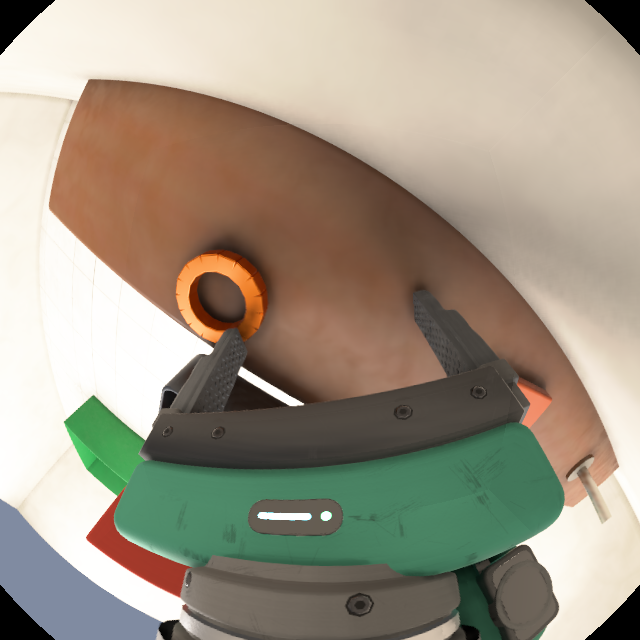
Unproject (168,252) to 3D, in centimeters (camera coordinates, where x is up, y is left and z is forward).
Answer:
(4.9, 11.1, 15.6)

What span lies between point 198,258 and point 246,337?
0.194 ft

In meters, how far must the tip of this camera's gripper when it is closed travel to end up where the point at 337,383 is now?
0.051

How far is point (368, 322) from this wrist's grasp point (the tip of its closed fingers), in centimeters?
2.8

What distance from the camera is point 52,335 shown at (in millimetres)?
1487

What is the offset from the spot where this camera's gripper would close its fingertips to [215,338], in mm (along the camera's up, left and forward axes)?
(-10, 75, 9)

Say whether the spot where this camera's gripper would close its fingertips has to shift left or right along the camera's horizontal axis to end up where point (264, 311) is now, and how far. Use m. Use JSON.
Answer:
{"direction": "left", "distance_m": 0.038}

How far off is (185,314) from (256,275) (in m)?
0.060

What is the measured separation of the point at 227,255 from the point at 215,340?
0.061 metres

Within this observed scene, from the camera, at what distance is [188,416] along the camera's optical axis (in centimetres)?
7.0

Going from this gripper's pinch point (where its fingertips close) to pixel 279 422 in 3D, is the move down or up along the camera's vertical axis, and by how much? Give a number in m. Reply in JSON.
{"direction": "down", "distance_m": 0.025}

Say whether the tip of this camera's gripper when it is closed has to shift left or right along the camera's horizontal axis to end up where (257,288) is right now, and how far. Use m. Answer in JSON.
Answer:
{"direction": "left", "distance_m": 0.039}

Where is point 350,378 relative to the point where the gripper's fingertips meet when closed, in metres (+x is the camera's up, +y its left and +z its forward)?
(-0.039, -0.019, 0.021)

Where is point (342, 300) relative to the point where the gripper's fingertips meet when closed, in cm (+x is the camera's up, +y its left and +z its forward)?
(1.4, -1.1, 0.0)

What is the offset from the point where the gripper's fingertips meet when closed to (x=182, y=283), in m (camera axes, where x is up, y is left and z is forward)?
(0.026, 0.092, -0.009)

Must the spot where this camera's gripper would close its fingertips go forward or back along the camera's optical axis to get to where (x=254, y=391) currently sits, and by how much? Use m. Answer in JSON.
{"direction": "forward", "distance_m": 0.027}

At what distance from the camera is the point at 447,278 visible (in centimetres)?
13.8

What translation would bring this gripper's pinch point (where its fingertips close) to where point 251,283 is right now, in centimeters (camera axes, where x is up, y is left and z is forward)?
(2.4, 4.3, -1.3)

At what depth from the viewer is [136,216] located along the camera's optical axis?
0.147 m

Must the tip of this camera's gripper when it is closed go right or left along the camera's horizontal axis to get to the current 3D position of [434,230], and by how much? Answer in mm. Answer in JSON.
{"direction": "right", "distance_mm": 63}
